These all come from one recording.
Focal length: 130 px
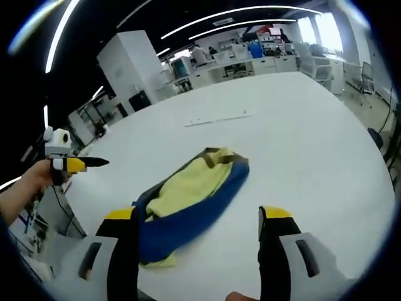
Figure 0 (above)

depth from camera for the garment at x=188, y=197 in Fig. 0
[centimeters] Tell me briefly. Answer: The depth is 24.7 cm.
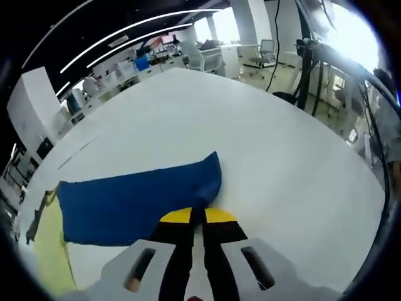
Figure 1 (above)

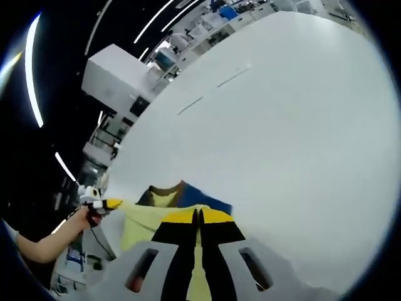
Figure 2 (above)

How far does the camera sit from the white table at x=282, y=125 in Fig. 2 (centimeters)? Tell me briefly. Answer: Maybe 15.8 cm.
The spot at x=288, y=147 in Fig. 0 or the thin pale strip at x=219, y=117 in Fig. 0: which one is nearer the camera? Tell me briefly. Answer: Should be the spot at x=288, y=147 in Fig. 0.
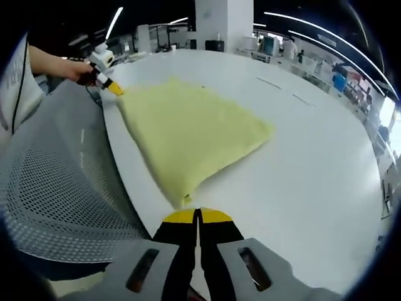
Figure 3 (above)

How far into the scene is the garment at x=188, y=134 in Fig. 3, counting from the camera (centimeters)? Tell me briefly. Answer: 22.2 cm from the camera.
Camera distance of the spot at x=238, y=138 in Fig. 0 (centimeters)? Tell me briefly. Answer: It's roughly 38.1 cm from the lens.
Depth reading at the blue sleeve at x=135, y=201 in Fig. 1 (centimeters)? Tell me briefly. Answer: That's 14.4 cm.
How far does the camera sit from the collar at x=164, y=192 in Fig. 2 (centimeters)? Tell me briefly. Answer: Roughly 28.0 cm.
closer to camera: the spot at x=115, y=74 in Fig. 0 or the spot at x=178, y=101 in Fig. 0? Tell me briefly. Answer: Should be the spot at x=178, y=101 in Fig. 0.
